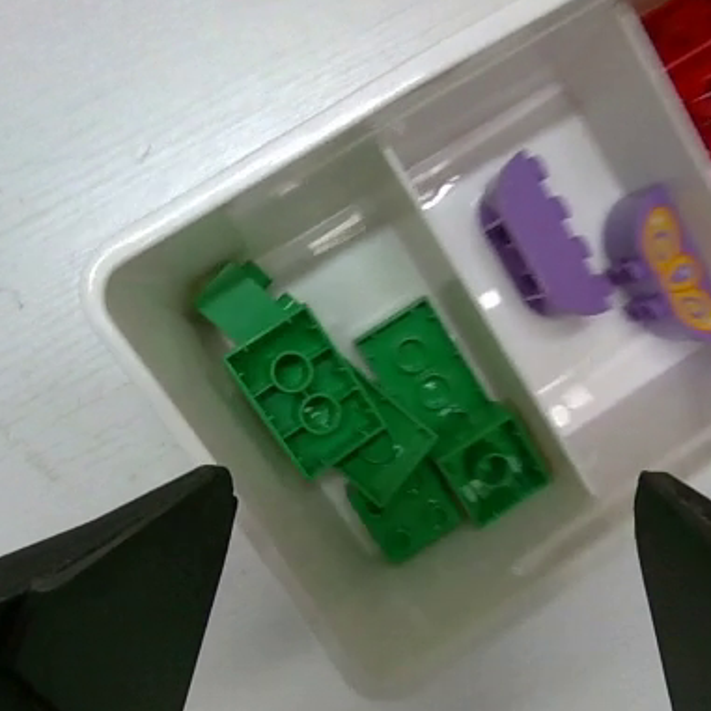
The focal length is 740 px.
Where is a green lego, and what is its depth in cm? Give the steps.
Location: (422, 514)
Opposite edges: (368, 527), (443, 485)
Apparent size = sqrt((443 - 368)**2 + (527 - 485)**2) = 86 px
True size ~ 3.1 cm
Depth = focal length * true size / apparent size = 740 * 3.1 / 86 = 26.7 cm
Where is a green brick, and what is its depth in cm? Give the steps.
Location: (418, 364)
Opposite edges: (388, 395), (458, 352)
Apparent size = sqrt((458 - 388)**2 + (395 - 352)**2) = 82 px
True size ~ 3.0 cm
Depth = focal length * true size / apparent size = 740 * 3.0 / 82 = 27.1 cm
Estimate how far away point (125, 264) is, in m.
0.18
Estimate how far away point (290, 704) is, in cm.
29.1
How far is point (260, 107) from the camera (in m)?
0.27
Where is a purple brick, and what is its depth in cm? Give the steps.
Location: (521, 219)
Opposite edges: (499, 174), (579, 314)
Apparent size = sqrt((579 - 499)**2 + (314 - 174)**2) = 161 px
True size ~ 5.6 cm
Depth = focal length * true size / apparent size = 740 * 5.6 / 161 = 25.7 cm
